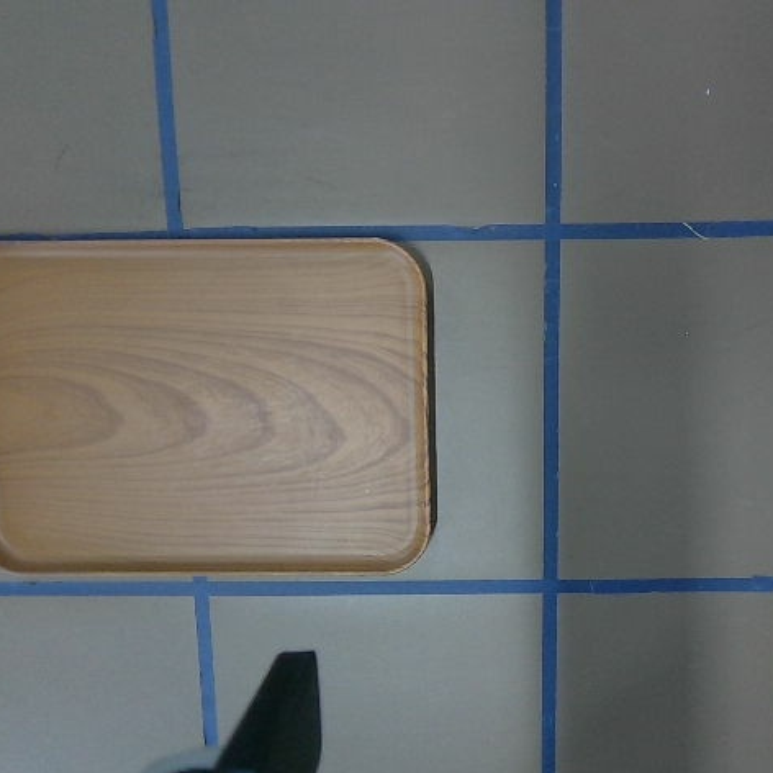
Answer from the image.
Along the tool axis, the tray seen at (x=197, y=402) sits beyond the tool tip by 348mm.
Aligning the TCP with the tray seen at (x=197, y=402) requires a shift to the left.
